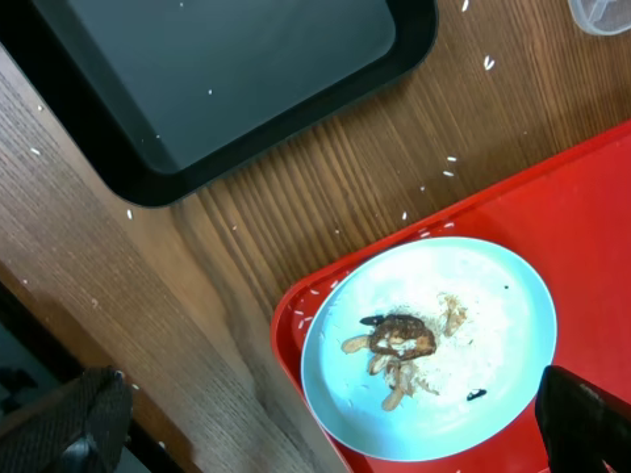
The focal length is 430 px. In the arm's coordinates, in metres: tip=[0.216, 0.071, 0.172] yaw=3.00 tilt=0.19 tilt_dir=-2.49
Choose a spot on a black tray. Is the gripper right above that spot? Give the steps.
Black tray: pixel (153, 166)
Spot straight below the gripper: (293, 197)
Offset right in the picture ≈ -0.083 m
Offset up in the picture ≈ 0.022 m
Picture right, in the arm's axes = (cos(yaw), sin(yaw)) = (cos(3.00), sin(3.00)) = (-0.990, 0.141)
Picture up, in the arm's axes = (-sin(yaw), cos(yaw)) = (-0.141, -0.990)
Move = offset right · picture right + offset up · picture up = -0.083 · (-0.990, 0.141) + 0.022 · (-0.141, -0.990) = (0.079, -0.033) m
New position = tip + move = (0.216, 0.071) + (0.079, -0.033) = (0.295, 0.038) m
Distance to move = √(0.079² + (-0.033)²) = 0.086 m
Lined up (within 0.02 m)? 0.086 ≥ 0.02, so no
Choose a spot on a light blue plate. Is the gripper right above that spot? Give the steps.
Light blue plate: pixel (421, 432)
Spot straight below the gripper: (293, 197)
Offset right in the picture ≈ 0.097 m
Offset up in the picture ≈ -0.190 m
Picture right, in the arm's axes = (cos(yaw), sin(yaw)) = (cos(3.00), sin(3.00)) = (-0.990, 0.141)
Picture up, in the arm's axes = (-sin(yaw), cos(yaw)) = (-0.141, -0.990)
Move = offset right · picture right + offset up · picture up = 0.097 · (-0.990, 0.141) + (-0.190) · (-0.141, -0.990) = (-0.069, 0.202) m
New position = tip + move = (0.216, 0.071) + (-0.069, 0.202) = (0.147, 0.273) m
Distance to move = √((-0.069)² + 0.202²) = 0.213 m
Lined up (within 0.02 m)? 0.213 ≥ 0.02, so no
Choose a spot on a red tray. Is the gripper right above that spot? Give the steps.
Red tray: pixel (623, 216)
Spot straight below the gripper: (293, 197)
Offset right in the picture ≈ 0.236 m
Offset up in the picture ≈ -0.017 m
Picture right, in the arm's axes = (cos(yaw), sin(yaw)) = (cos(3.00), sin(3.00)) = (-0.990, 0.141)
Picture up, in the arm's axes = (-sin(yaw), cos(yaw)) = (-0.141, -0.990)
Move = offset right · picture right + offset up · picture up = 0.236 · (-0.990, 0.141) + (-0.017) · (-0.141, -0.990) = (-0.231, 0.050) m
New position = tip + move = (0.216, 0.071) + (-0.231, 0.050) = (-0.015, 0.121) m
Distance to move = √((-0.231)² + 0.050²) = 0.236 m
Lined up (within 0.02 m)? 0.236 ≥ 0.02, so no
